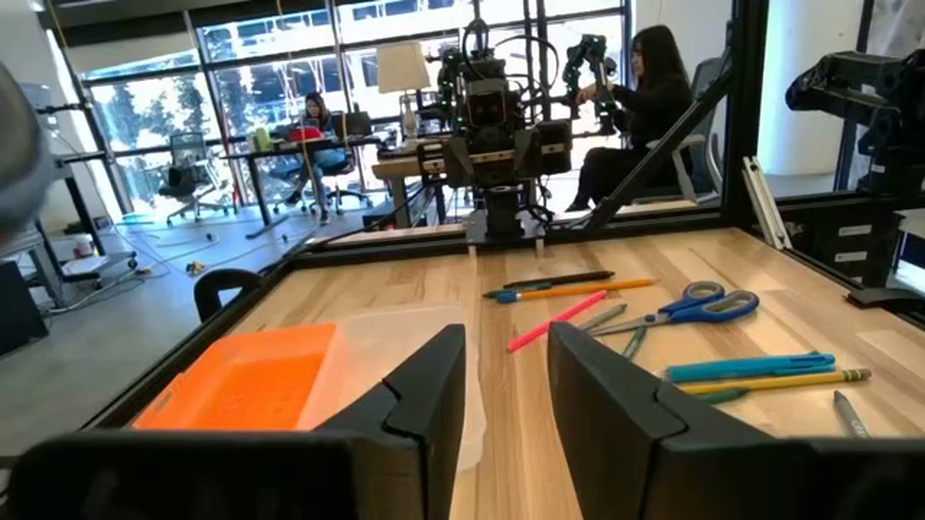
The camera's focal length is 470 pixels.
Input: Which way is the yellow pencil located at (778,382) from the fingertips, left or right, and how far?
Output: Looks like 236 millimetres right.
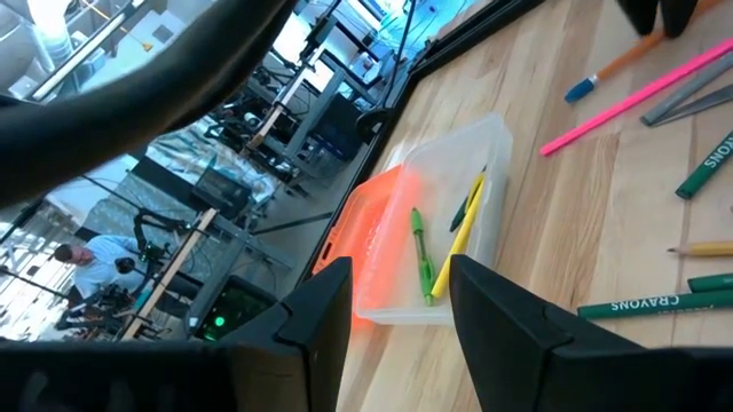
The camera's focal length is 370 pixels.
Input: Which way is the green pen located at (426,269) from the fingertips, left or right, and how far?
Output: Looks like 43 millimetres right.
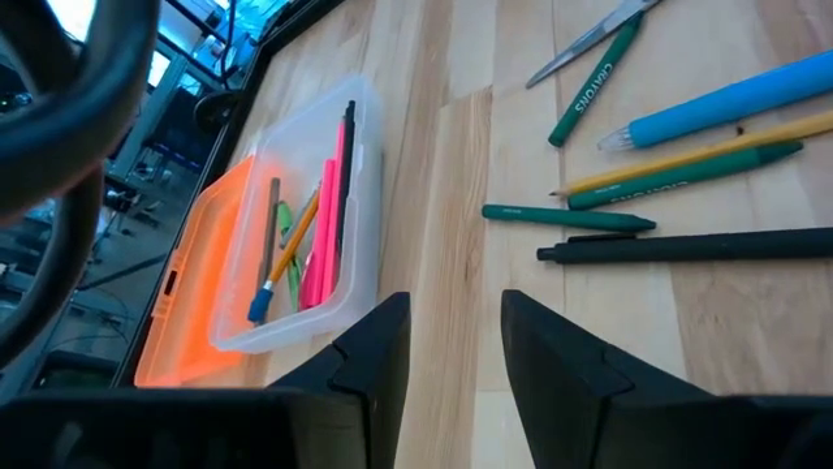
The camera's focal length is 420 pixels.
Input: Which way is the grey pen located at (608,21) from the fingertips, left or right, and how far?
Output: Looks like 99 millimetres right.
